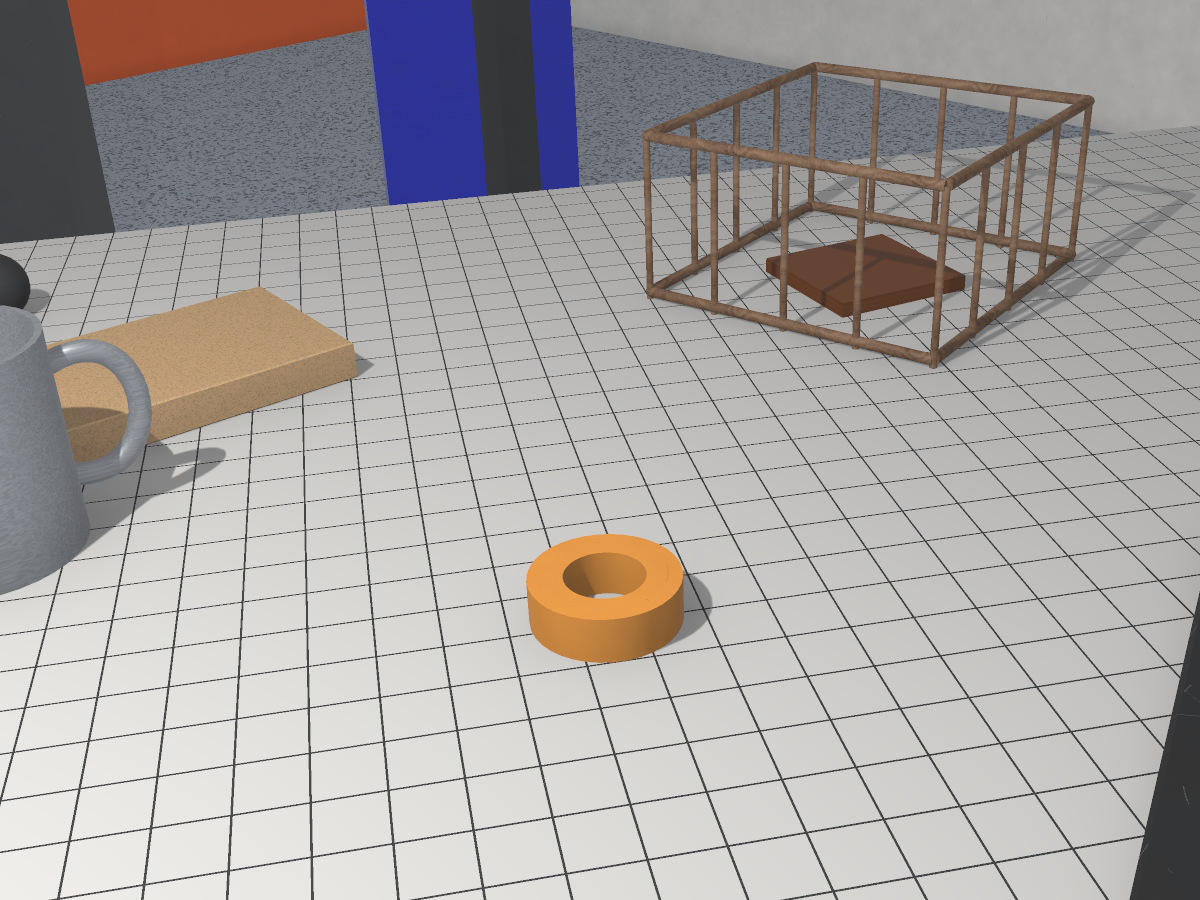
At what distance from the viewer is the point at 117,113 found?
3.808 m

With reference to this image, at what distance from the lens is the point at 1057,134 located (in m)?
0.790

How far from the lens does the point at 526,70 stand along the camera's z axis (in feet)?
6.825

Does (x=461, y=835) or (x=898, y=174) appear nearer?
(x=461, y=835)

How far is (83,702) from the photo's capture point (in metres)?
0.517

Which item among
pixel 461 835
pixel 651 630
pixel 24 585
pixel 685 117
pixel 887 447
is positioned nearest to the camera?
pixel 461 835

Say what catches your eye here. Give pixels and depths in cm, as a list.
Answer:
- box [202,368]: 72.6 cm
- tile [883,275]: 83.1 cm

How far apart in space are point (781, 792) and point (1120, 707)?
0.413ft

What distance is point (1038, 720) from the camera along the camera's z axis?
48.6 cm

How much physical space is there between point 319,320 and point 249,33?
3.868m

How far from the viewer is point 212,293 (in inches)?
34.44

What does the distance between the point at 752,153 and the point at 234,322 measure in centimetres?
29.4

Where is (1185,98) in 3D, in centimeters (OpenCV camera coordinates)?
(127.3, -76.4, 310.6)

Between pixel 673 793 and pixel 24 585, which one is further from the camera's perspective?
pixel 24 585

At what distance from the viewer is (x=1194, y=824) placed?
423 millimetres

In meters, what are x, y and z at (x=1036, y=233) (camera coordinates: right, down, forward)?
(0.278, -0.138, 0.908)

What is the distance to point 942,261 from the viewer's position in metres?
0.709

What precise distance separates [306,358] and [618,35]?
3.887 metres
